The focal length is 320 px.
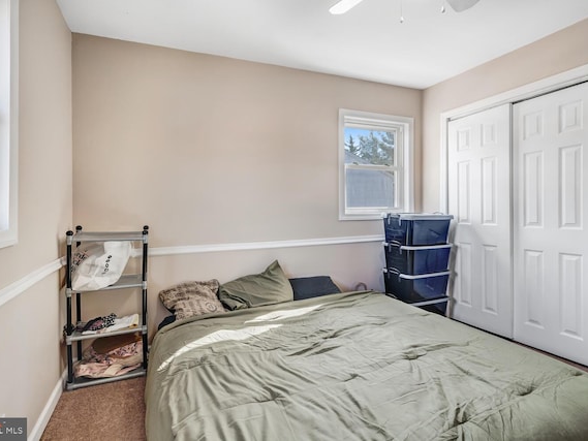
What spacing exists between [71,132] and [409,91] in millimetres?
3285

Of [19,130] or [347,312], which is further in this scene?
[347,312]

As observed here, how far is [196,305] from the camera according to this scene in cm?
234

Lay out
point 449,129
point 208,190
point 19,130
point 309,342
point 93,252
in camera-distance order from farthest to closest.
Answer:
point 449,129 > point 208,190 > point 93,252 > point 309,342 > point 19,130

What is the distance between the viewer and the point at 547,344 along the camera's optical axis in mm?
2587

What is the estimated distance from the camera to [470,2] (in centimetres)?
165

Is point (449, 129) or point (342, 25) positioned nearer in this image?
point (342, 25)

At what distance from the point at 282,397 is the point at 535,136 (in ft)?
9.27

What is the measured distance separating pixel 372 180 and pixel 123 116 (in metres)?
2.46

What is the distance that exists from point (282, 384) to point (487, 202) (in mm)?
2633

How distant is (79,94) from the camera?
230 centimetres

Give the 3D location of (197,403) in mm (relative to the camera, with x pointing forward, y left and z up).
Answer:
(1211, 371, -705)

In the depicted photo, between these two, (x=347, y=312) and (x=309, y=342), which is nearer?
(x=309, y=342)

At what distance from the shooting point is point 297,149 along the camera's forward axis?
3.02 metres

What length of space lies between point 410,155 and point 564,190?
1435 millimetres

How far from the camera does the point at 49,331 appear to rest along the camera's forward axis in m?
1.82

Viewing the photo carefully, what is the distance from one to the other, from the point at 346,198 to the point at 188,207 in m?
1.62

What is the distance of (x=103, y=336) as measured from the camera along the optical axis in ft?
6.84

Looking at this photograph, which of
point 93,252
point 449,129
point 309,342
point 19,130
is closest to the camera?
point 19,130

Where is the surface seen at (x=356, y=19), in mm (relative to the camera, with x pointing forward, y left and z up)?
(2233, -433, 1412)

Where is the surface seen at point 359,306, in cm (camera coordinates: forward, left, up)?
(241, -49, -65)

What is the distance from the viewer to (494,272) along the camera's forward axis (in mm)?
2952

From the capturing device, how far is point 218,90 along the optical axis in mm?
2707
